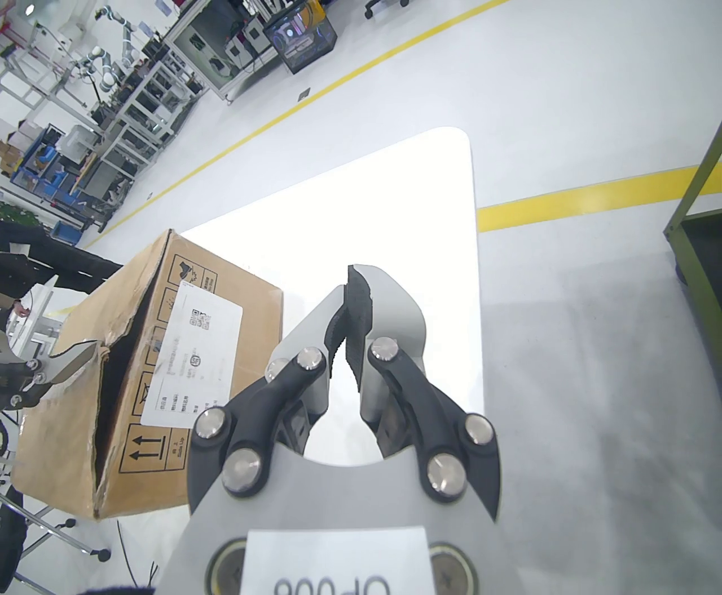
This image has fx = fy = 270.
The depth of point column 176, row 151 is 360.6 cm.
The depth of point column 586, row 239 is 72.4 cm.
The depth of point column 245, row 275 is 32.4 cm.
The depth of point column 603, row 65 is 89.8 cm.
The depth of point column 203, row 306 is 26.8 cm.
